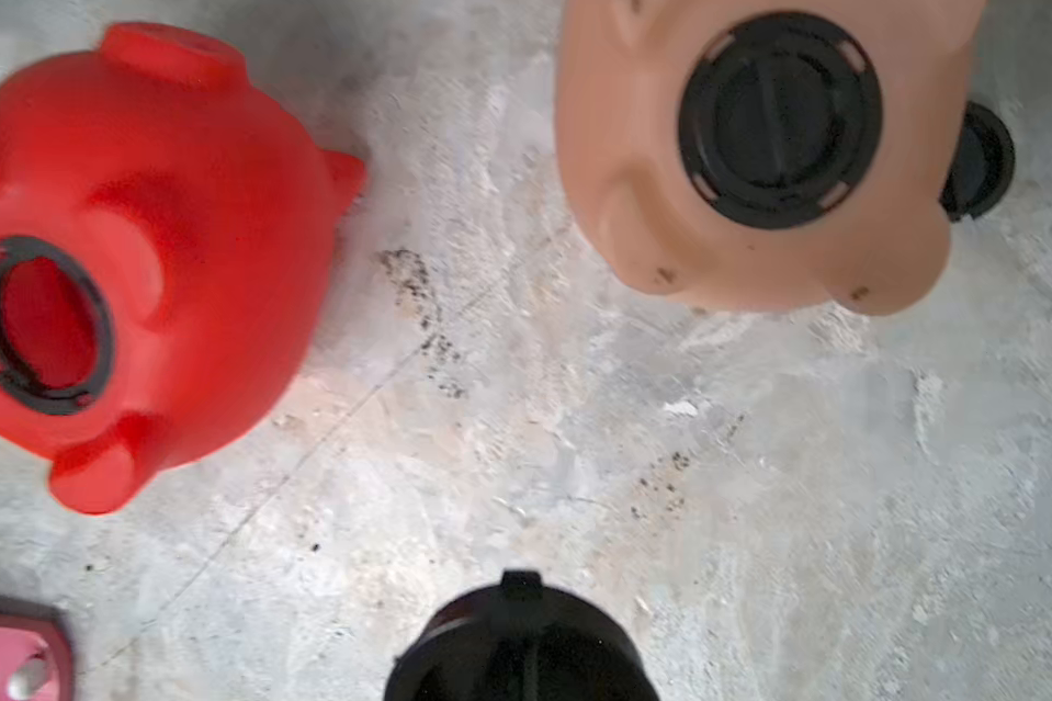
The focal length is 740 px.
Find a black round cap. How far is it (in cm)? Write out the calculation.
Position in the image: (779, 100)
Edge pixels: (711, 51), (848, 189)
Apparent span = sqrt((848 - 711)^2 + (189 - 51)^2) = 194 px
True span: about 4.1 cm
Depth = focal length * true span / apparent span = 740 * 4.1 / 194 = 15.6 cm
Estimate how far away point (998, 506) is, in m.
0.249
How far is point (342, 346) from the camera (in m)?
0.271
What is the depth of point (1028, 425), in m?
0.248
